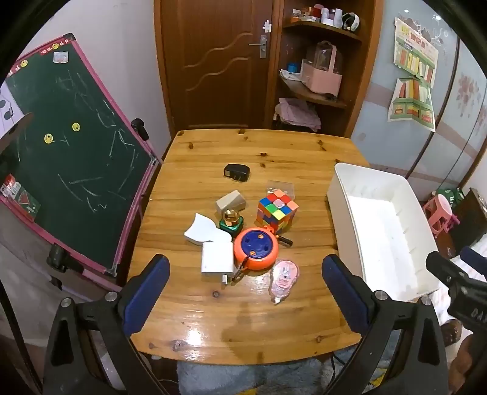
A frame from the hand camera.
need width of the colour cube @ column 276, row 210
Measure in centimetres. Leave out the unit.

7.4

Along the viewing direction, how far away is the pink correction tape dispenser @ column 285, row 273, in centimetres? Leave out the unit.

30.0

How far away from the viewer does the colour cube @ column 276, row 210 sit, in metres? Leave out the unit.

0.336

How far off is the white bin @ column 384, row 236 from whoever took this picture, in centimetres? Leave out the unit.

35.8

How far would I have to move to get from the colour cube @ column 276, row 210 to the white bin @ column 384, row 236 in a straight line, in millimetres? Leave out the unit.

294

